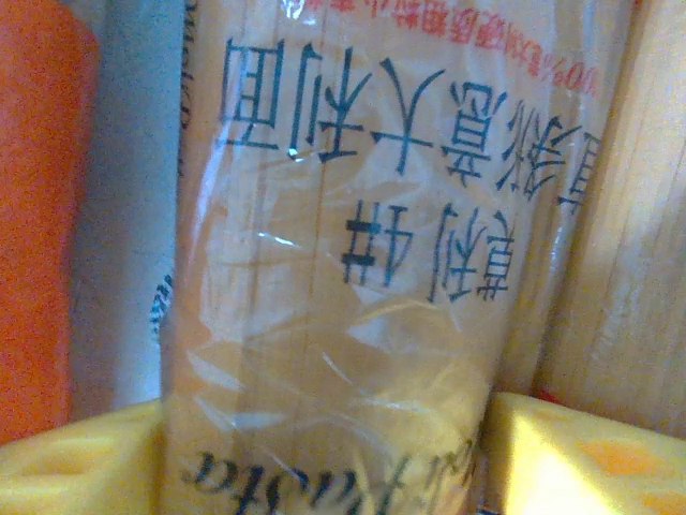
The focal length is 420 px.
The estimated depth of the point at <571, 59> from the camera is 0.079 meters.
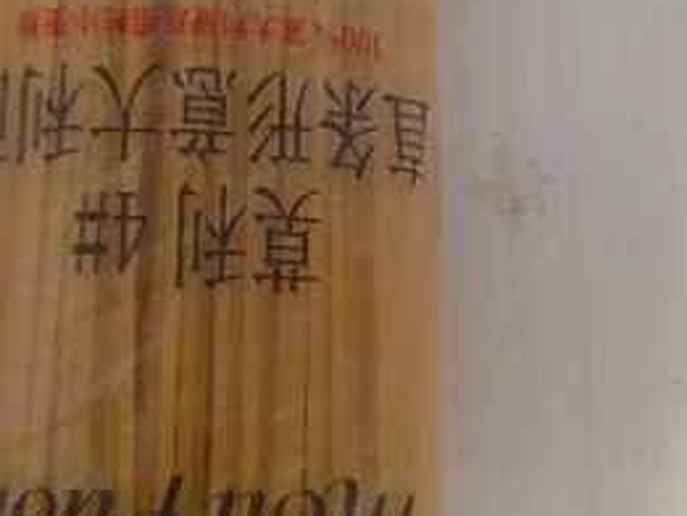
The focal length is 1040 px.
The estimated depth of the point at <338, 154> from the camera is 0.147 meters.
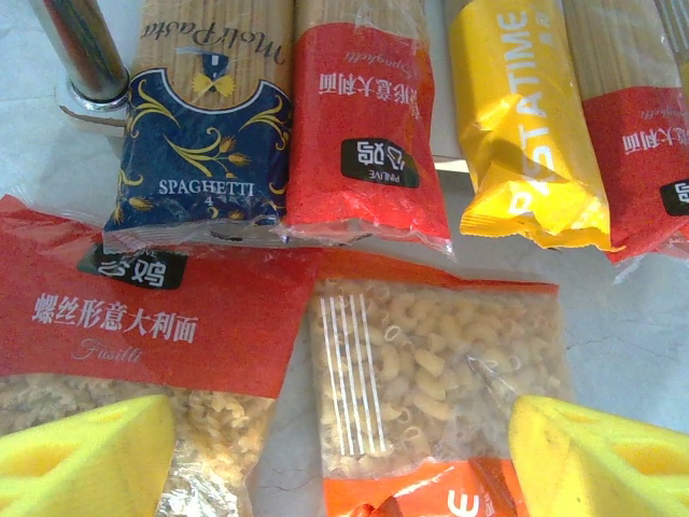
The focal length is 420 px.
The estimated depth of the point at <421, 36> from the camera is 0.229 meters.
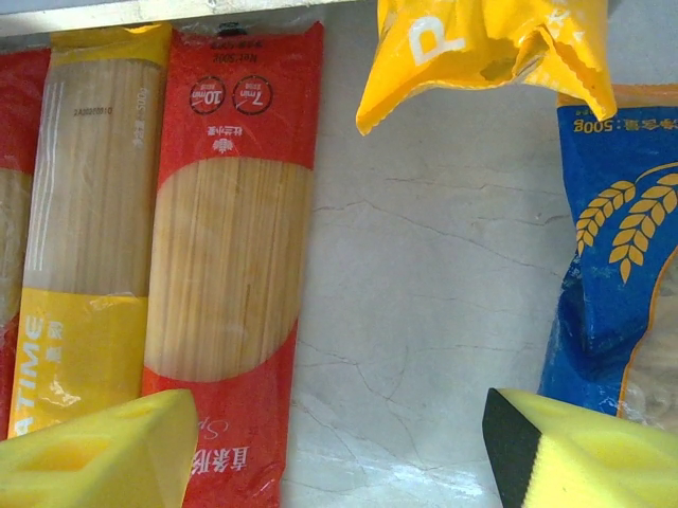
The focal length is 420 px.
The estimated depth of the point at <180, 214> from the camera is 0.213 meters.
